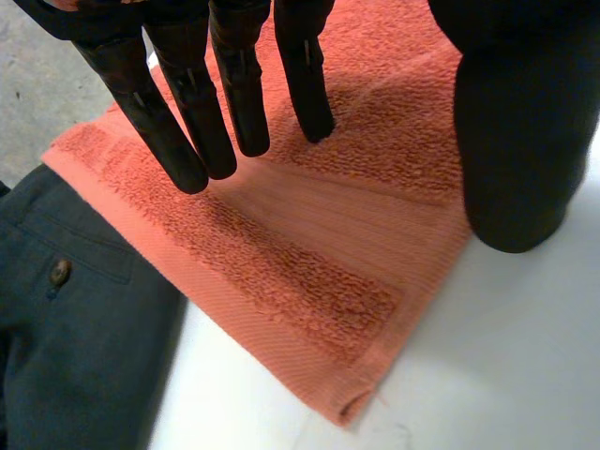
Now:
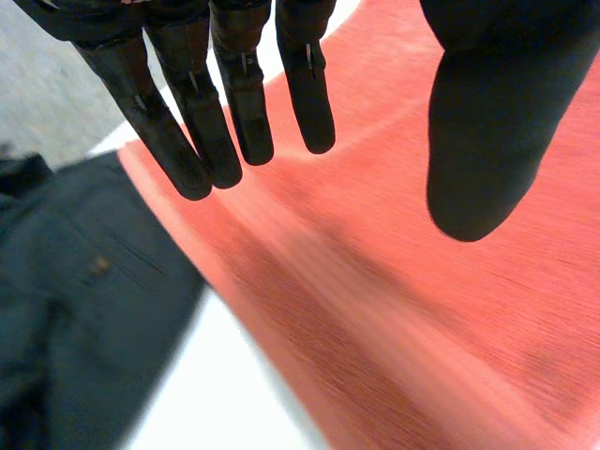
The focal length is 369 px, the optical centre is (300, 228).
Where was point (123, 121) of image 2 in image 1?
hidden
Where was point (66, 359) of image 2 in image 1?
[24, 399]
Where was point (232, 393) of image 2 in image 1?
[244, 389]
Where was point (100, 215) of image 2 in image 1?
[56, 213]
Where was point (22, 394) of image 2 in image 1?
out of view
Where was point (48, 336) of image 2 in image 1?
[0, 374]
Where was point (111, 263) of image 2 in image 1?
[71, 263]
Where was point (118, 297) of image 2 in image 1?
[84, 301]
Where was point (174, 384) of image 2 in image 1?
[164, 397]
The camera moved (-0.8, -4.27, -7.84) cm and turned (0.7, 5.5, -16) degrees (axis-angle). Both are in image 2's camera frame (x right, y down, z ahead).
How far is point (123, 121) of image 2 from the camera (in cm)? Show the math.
Same point in image 1: hidden, so can't triangulate
Depth by eye ~ 58.9 cm
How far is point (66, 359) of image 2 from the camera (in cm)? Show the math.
Same point in image 1: (24, 399)
Lens distortion: small
Corrected for the turn = (24, 399) rotated by (-0.7, -5.5, 16) degrees = (-79, 324)
Shift in x = -79 - 66 = -145 px
Pixels from centre = -79 - 300 = -379 px
Depth = (focal length * move right - pixels from centre * move ahead) / shift = (369 * (-0.8) - (-379) * (-7.84)) / (-145) = (-295.2 - 2971.36) / (-145) = -3266.56 / (-145) = 22.5 cm
